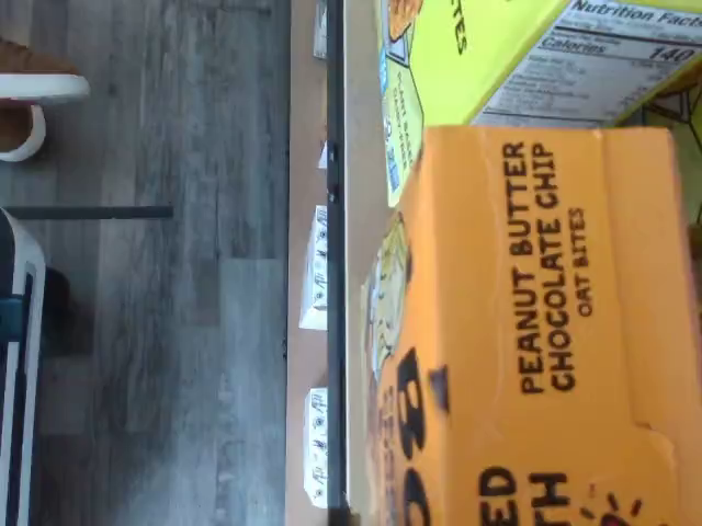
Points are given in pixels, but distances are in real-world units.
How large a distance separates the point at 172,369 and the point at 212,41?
53.6 centimetres

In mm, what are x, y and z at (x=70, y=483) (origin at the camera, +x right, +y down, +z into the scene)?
(-393, 283, 903)

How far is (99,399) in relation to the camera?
3.060 ft

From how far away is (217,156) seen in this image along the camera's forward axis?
1042 mm

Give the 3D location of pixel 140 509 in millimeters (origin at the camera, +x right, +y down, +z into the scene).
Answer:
(-298, 318, 905)

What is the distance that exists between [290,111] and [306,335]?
0.387 meters

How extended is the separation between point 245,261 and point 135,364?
0.216m

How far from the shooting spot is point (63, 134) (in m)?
1.017

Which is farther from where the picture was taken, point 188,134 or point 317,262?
point 188,134

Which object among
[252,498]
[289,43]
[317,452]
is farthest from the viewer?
[289,43]

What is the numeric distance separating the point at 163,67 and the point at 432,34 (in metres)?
0.949

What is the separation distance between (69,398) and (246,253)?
319mm

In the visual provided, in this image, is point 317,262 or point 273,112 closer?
point 317,262

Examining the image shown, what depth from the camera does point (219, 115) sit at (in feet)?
3.472

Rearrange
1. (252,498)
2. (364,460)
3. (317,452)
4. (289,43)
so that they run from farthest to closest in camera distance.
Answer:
(289,43) → (252,498) → (317,452) → (364,460)

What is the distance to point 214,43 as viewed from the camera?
42.76 inches

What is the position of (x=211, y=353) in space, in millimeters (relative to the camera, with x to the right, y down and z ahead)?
(-218, 115, 968)

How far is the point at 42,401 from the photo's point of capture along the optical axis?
921 millimetres

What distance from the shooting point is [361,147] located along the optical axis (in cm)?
28.6

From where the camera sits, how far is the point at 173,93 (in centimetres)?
105.6

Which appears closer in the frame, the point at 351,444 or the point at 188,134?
the point at 351,444

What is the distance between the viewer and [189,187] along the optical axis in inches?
40.29

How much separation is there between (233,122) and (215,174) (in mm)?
94
